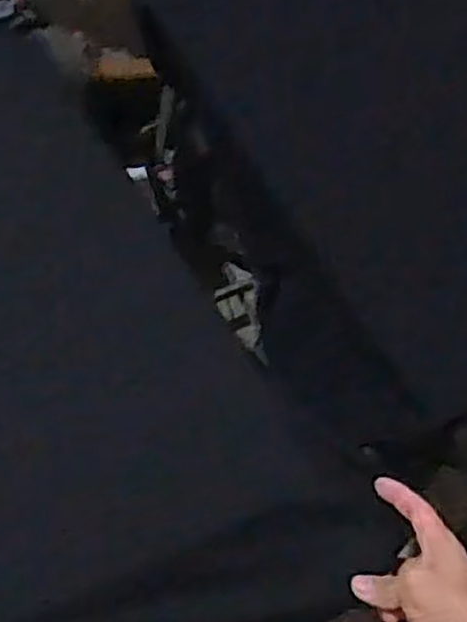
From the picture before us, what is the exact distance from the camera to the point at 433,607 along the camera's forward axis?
1.749ft

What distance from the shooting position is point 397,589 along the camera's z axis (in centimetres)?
55.1

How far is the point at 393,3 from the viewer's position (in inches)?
37.21

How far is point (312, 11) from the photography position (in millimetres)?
984

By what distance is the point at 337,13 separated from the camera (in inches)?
38.40
